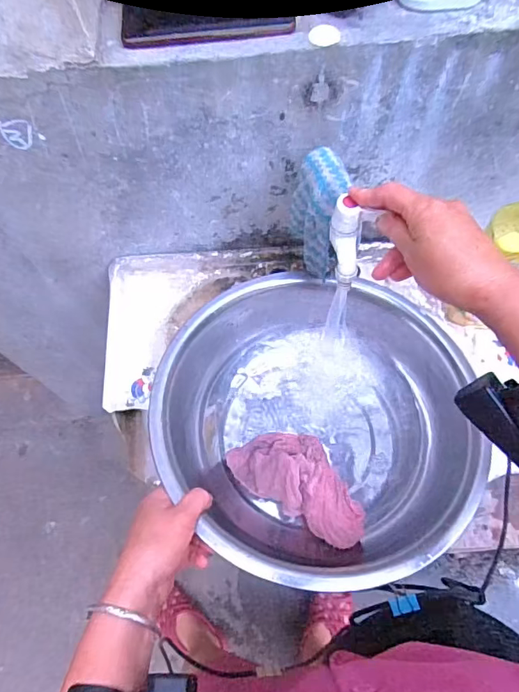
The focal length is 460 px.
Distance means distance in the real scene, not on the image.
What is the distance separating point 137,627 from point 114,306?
1.407 ft

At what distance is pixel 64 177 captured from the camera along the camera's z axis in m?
0.540

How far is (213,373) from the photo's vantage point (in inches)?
23.27

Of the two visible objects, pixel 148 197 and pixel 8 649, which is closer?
pixel 148 197

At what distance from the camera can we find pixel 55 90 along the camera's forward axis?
0.445 metres

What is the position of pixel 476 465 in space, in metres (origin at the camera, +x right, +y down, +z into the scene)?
(0.225, 0.124, 0.478)

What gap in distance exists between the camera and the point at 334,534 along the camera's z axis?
1.627 feet

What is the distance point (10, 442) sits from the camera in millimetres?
1360

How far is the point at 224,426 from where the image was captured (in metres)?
0.598

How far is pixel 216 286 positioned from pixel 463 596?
48.8 centimetres

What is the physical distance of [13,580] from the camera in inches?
48.71

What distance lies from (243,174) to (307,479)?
0.366 meters

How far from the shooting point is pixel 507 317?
1.024 ft

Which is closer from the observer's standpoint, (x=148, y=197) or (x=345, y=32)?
(x=345, y=32)

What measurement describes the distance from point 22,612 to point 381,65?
142.9 centimetres

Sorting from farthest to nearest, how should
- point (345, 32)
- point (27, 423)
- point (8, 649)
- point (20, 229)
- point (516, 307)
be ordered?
point (27, 423)
point (8, 649)
point (20, 229)
point (345, 32)
point (516, 307)

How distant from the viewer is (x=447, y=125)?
1.713 ft

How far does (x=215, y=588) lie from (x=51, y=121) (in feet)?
3.733

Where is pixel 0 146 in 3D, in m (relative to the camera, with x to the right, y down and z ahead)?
(-0.279, -0.215, 0.496)

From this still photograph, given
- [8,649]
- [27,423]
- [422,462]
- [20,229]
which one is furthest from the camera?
[27,423]

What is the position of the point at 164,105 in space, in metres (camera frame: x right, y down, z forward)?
(-0.096, -0.244, 0.468)

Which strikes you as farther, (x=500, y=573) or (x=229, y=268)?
(x=500, y=573)

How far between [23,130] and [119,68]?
0.131m
